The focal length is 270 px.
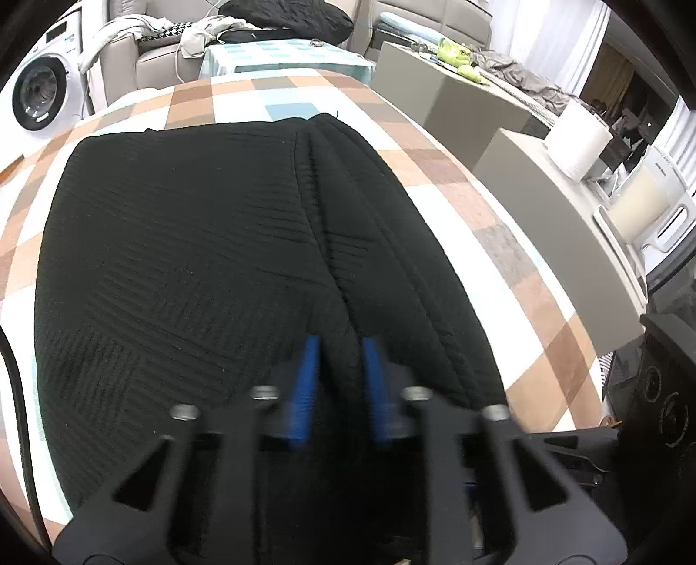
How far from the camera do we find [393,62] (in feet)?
2.098

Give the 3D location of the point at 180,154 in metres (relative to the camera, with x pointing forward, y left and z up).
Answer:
(0.191, 0.141, 0.108)

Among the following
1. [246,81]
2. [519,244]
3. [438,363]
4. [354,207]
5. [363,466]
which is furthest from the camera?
[246,81]

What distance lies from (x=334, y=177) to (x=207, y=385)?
15.7 cm

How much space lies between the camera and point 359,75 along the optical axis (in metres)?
0.860

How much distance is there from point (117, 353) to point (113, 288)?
4.2cm

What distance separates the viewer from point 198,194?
0.172 meters

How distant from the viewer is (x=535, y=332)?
19.7cm

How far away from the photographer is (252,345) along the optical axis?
12.6 centimetres

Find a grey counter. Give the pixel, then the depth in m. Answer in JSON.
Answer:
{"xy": [522, 144], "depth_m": 0.329}

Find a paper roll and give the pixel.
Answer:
[578,144]

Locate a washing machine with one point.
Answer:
(37, 93)

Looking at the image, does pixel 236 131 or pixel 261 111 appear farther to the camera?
pixel 261 111

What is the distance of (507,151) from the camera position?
0.333 meters

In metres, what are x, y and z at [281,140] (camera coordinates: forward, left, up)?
(0.210, 0.050, 0.118)

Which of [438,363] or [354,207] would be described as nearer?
[438,363]

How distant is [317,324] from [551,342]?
0.230 meters

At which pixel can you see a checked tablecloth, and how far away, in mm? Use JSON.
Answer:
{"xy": [457, 173], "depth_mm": 303}

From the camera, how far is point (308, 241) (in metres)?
0.161

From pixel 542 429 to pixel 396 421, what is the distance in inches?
7.61

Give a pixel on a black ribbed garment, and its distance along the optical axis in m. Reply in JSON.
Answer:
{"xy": [195, 260], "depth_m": 0.144}

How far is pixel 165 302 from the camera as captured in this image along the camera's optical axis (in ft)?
0.414
